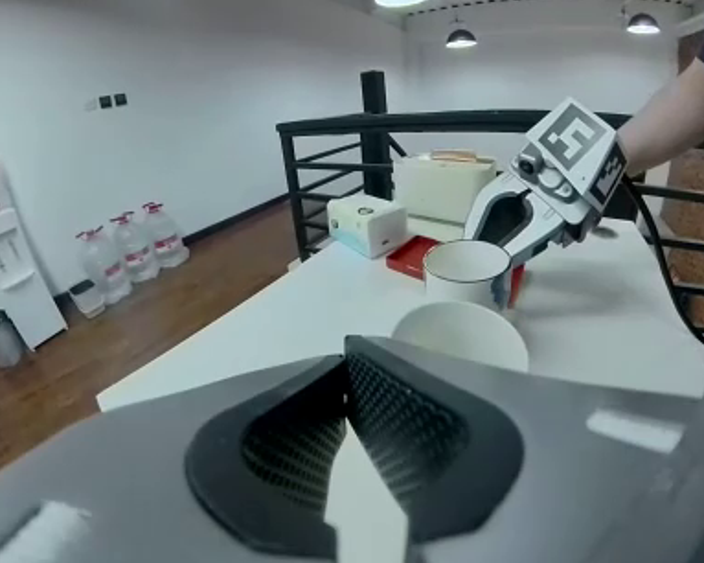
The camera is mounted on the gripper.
Give me the depth of the surface at (272, 267).
Answer:
2.01 m
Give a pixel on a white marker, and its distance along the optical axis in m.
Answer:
can't see any white marker
The surface at (500, 278) — depth?
Answer:
0.23 m
What is the distance between the camera and the plain white cup at pixel (458, 337)?
Answer:
0.22 m
